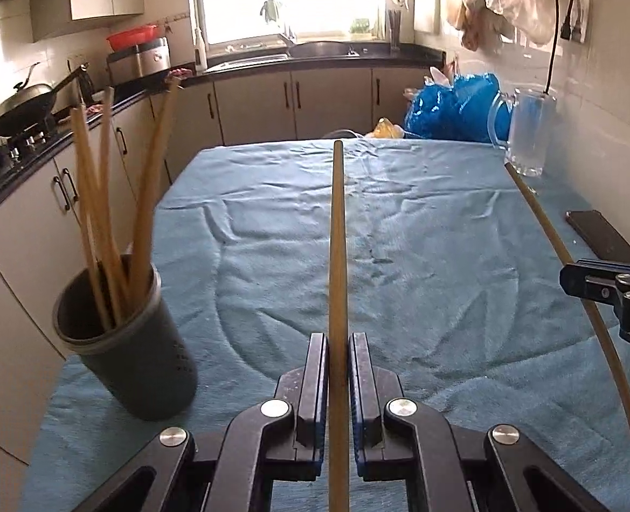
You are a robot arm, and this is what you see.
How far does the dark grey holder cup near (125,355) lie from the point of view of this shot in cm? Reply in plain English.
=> The scene depth at the dark grey holder cup near (125,355) is 16.9 cm.
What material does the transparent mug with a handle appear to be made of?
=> Glass or clear plastic
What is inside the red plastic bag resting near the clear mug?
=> The plastic bag near the clear mug is blue, not red, and its contents cannot be clearly seen.
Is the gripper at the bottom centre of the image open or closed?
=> Closed around a stick
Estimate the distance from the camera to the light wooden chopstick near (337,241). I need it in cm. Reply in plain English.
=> By my estimate, the light wooden chopstick near (337,241) is 15.3 cm from the camera.
